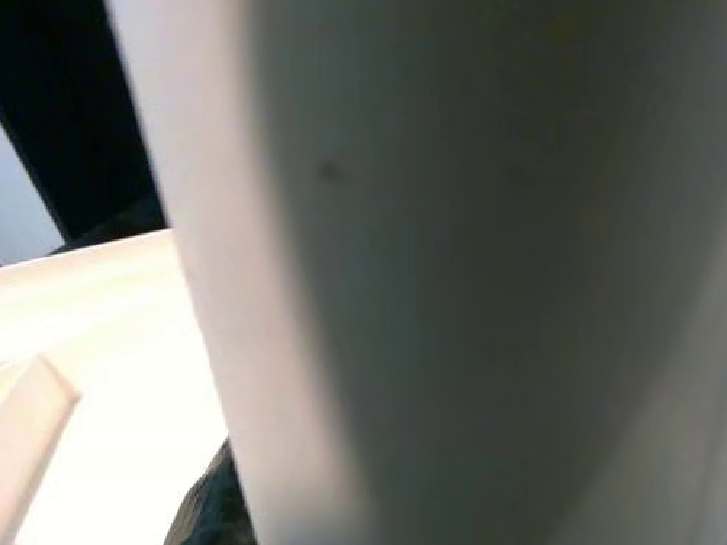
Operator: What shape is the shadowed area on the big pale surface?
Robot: It is a broad dark patch with a curved left edge that slants down toward the bottom.
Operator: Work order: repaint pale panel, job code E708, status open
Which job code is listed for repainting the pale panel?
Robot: The job code listed is E708.
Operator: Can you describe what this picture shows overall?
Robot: A large, smooth pale surface fills most of the view, with a broad grey shadow across it. To the left there is a very bright cream-white area with a raised edge, a black area above it, and something dark poking in at the bottom.
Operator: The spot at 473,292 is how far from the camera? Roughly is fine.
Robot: Its depth is about 4 cm.
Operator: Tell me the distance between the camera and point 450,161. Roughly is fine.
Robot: I'd say 4 cm.
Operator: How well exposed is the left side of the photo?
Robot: Much of it is overexposed, with the cream-white area washed out to nearly pure white.
